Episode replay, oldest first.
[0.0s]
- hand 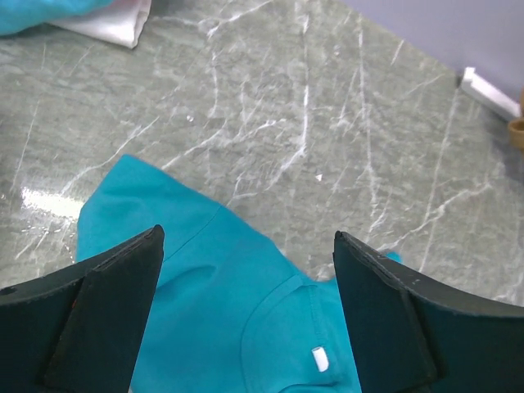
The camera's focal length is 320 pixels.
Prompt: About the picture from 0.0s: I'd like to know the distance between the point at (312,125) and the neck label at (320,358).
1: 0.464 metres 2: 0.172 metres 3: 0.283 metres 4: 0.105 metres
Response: 3

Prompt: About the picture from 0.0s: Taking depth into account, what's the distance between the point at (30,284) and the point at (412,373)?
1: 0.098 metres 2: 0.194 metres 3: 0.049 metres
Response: 1

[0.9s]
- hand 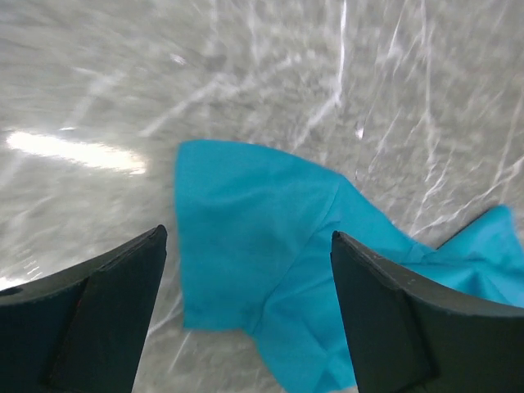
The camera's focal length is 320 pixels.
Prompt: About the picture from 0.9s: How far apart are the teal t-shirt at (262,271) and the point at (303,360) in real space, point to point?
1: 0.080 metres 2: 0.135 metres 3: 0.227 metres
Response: 1

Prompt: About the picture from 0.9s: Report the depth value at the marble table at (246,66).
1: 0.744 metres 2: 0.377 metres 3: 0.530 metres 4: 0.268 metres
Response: 4

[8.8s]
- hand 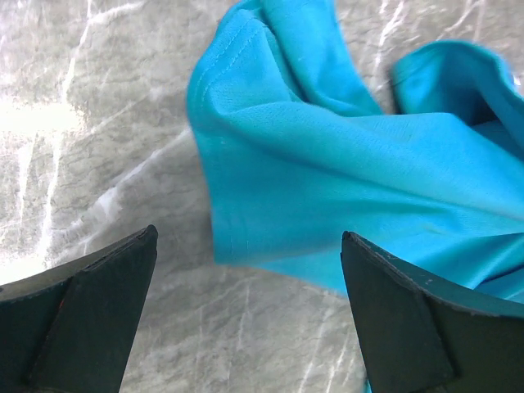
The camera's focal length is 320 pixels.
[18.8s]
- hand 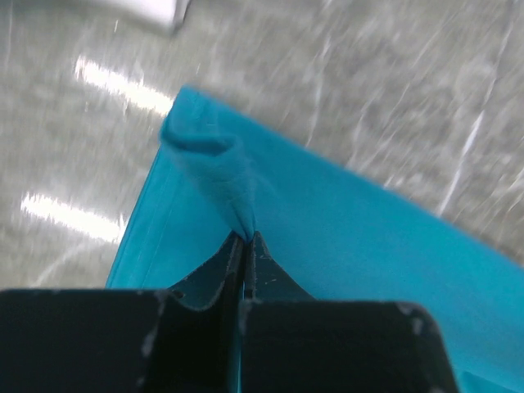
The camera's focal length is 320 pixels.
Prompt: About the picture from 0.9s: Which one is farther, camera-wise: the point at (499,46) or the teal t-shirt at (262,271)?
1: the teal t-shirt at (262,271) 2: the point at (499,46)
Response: 2

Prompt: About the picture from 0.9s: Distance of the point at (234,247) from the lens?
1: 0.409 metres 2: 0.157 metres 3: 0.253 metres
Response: 3

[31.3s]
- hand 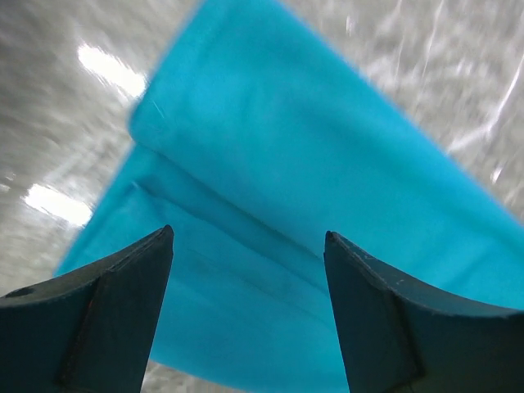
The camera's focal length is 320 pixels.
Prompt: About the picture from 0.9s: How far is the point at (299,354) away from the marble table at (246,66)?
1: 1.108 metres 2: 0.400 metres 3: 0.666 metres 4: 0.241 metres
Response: 4

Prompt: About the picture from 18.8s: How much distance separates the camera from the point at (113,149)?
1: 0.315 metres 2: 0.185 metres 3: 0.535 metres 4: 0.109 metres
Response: 2

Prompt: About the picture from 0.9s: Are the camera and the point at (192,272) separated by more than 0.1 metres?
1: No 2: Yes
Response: 2

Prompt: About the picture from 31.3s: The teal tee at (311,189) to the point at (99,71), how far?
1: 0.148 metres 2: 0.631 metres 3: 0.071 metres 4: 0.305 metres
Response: 1

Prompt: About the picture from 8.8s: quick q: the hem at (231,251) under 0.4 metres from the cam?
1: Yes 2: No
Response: 1

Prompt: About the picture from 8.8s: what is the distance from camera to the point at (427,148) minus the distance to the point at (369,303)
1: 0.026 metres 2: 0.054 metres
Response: 2

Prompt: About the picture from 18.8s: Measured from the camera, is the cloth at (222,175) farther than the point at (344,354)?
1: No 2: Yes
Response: 2

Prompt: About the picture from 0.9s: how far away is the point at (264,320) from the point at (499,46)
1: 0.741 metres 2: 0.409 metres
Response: 2

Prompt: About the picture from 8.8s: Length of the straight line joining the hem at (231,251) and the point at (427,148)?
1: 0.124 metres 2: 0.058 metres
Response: 1

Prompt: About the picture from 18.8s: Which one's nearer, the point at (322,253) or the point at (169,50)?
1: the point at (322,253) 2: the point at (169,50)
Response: 2

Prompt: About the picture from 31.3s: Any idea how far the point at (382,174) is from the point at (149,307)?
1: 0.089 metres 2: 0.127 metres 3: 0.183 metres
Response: 3

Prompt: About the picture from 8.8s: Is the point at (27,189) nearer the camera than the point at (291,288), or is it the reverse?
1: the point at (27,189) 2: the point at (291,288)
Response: 1

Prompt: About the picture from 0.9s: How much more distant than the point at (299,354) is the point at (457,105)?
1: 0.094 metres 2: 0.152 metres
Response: 1

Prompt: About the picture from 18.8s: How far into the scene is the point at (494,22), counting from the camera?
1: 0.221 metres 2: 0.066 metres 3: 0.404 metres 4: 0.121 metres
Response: 1

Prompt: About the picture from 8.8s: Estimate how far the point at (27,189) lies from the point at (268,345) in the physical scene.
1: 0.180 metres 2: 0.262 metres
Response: 1

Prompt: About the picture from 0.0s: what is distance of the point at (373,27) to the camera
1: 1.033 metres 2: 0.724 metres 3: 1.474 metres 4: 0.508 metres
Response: 4

